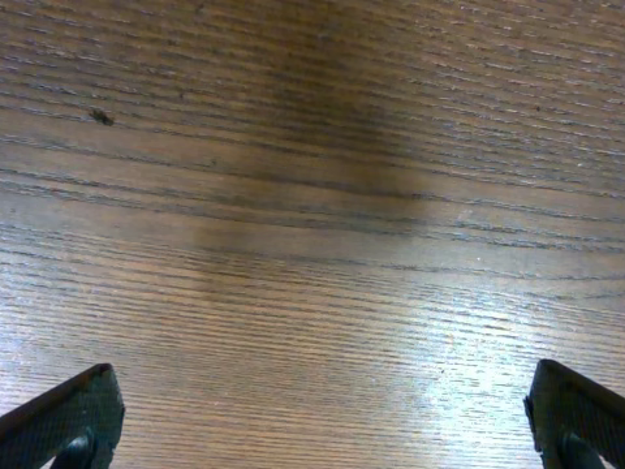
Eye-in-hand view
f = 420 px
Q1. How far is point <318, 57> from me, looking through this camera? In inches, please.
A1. 3.9

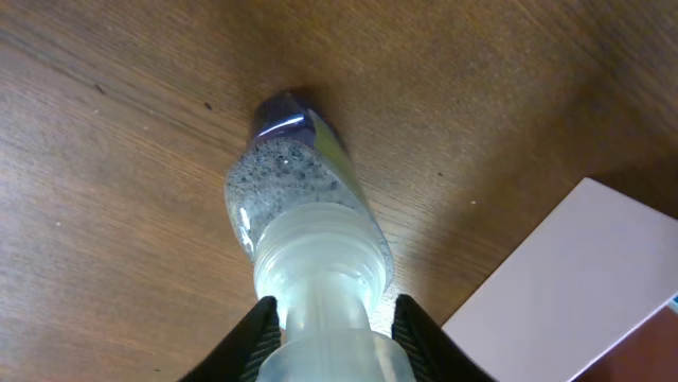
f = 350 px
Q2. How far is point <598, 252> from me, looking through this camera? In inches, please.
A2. 8.5

